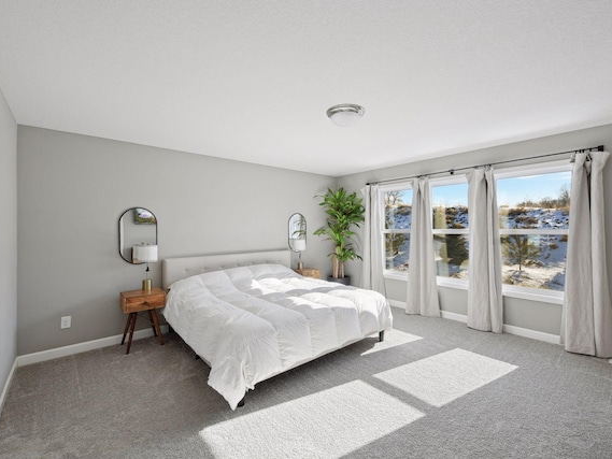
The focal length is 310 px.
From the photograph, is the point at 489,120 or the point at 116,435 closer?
the point at 116,435

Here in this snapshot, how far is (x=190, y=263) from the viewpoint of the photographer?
415 centimetres

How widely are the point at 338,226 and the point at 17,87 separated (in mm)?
4378

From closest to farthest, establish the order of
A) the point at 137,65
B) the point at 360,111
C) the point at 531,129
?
the point at 137,65
the point at 360,111
the point at 531,129

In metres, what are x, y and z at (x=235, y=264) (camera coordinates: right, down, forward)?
(-1.03, 0.52, 4.56)

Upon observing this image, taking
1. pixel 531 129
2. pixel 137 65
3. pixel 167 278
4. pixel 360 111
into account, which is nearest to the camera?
pixel 137 65

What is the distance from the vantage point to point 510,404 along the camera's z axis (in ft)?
7.47

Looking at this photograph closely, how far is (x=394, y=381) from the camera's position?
8.79 ft

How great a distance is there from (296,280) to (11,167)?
10.3 feet

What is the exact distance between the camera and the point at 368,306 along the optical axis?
3.30m

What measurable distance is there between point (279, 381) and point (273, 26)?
2.66 metres

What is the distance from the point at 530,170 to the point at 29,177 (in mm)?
5585

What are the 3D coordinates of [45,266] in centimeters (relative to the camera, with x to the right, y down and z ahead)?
(-271, 38, 333)

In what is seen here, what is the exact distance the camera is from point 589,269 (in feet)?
10.2

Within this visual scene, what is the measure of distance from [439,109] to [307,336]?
2.35 metres

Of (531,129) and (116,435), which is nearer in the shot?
(116,435)

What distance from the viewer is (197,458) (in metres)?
1.84

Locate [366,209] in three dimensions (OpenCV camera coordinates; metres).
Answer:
(1.10, -0.37, 5.48)

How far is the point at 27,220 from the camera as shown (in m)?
3.24

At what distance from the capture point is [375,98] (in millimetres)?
2501

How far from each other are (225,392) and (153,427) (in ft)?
1.65

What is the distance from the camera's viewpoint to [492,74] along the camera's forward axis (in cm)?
208
